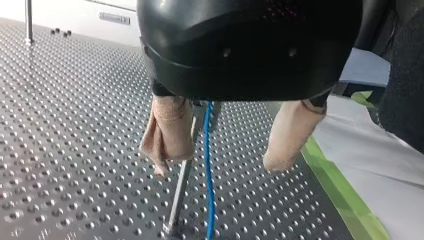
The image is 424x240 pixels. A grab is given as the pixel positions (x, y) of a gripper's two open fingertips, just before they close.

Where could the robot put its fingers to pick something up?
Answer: [[204, 169], [217, 221]]

